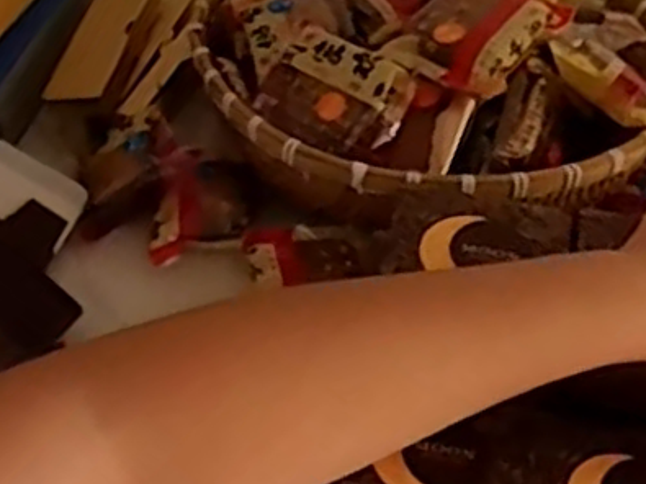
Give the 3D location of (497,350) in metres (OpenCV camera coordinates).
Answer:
(0.065, 0.041, 0.380)

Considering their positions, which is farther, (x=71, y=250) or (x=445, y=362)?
(x=71, y=250)

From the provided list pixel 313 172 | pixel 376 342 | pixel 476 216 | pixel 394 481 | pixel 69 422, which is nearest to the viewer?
pixel 69 422

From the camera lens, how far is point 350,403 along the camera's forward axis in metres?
0.35

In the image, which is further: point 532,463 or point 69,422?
point 532,463

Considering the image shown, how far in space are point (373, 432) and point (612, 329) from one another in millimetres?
102

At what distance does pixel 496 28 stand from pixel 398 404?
13.83 inches

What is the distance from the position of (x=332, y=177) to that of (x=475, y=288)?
0.897ft

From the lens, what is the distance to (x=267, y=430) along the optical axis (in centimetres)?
33.9

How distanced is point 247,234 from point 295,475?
0.35m

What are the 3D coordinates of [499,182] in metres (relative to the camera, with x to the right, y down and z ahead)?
(0.108, -0.037, 0.626)

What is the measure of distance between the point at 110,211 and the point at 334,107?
18.6cm

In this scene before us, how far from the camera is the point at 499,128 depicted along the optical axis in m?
0.68

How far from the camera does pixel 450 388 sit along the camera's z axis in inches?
14.80

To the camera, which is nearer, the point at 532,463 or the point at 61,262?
the point at 532,463

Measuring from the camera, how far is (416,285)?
37.7cm

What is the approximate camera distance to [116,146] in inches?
28.15

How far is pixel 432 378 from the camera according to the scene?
0.37 metres

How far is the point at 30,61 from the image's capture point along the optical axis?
0.78 m

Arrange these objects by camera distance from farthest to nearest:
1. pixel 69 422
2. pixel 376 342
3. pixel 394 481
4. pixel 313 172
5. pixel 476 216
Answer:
1. pixel 313 172
2. pixel 476 216
3. pixel 394 481
4. pixel 376 342
5. pixel 69 422

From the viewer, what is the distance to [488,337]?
1.234 ft

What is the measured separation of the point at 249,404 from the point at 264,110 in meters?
0.36

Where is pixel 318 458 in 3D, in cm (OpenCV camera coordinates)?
(-0.2, 7.9, 35.4)
